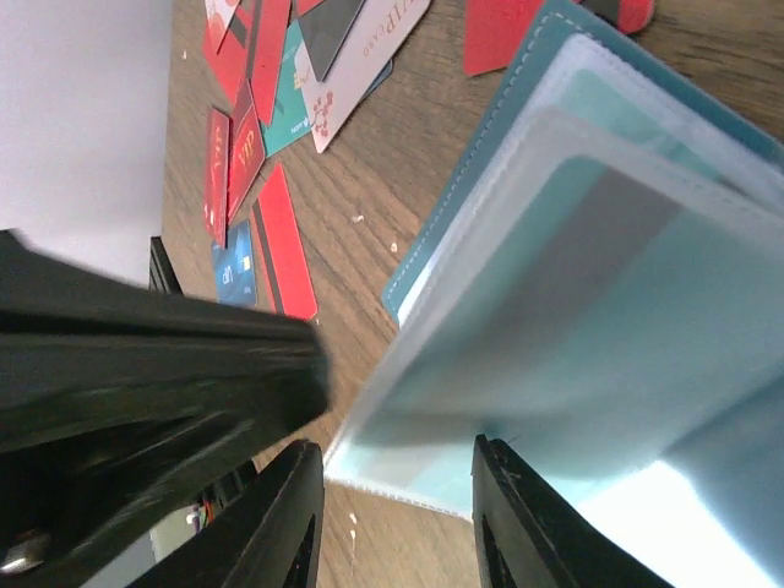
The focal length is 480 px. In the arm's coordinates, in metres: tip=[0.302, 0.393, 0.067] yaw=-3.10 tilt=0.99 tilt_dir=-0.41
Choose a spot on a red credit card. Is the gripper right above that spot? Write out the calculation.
Red credit card: pixel (246, 141)
Going straight down, the gripper lands at: (433, 455)
Gap right in the image ≈ -0.211 m
Gap up in the image ≈ 0.114 m
Image right, in the arm's axes = (cos(yaw), sin(yaw)) = (cos(-3.10), sin(-3.10)) = (-0.999, -0.042)
Image up, in the arm's axes = (-sin(yaw), cos(yaw)) = (0.042, -0.999)
Move = gap right × image right + gap up × image up = -0.211 × (-0.999, -0.042) + 0.114 × (0.042, -0.999) = (0.216, -0.105) m
New position = tip + move = (0.302, 0.393) + (0.216, -0.105) = (0.518, 0.288) m
Length of the move = √(0.216² + (-0.105)²) = 0.240 m
Lined up (within 0.02 m)? 0.240 ≥ 0.02, so no
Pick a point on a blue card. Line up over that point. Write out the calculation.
Blue card: pixel (233, 262)
Going straight down, the gripper lands at: (433, 455)
Gap right in the image ≈ -0.254 m
Gap up in the image ≈ 0.042 m
Image right, in the arm's axes = (cos(yaw), sin(yaw)) = (cos(-3.10), sin(-3.10)) = (-0.999, -0.042)
Image up, in the arm's axes = (-sin(yaw), cos(yaw)) = (0.042, -0.999)
Move = gap right × image right + gap up × image up = -0.254 × (-0.999, -0.042) + 0.042 × (0.042, -0.999) = (0.256, -0.031) m
New position = tip + move = (0.302, 0.393) + (0.256, -0.031) = (0.558, 0.362) m
Length of the move = √(0.256² + (-0.031)²) = 0.258 m
Lined up already (within 0.02 m)? 0.258 ≥ 0.02, so no
